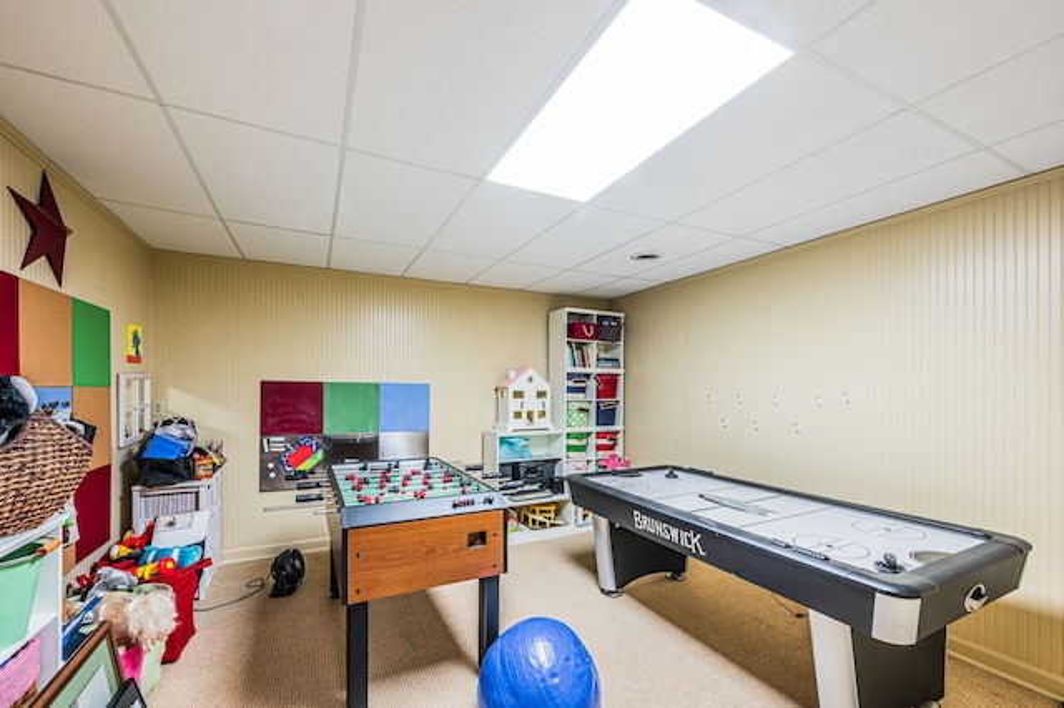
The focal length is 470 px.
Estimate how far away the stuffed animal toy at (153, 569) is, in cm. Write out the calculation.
Edges: (135, 575), (176, 563)
Real size ≈ 21.9 cm
Apparent size = sqrt((176 - 135)^2 + (575 - 563)^2) = 43 px
Distance = focal length * real size / apparent size = 470 * 21.9 / 43 = 239.4 cm
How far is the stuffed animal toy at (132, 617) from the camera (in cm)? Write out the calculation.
Edges: (96, 616), (177, 616)
Real size ≈ 33.5 cm
Apparent size = 177 - 96 = 81 px
Distance = focal length * real size / apparent size = 470 * 33.5 / 81 = 194.4 cm
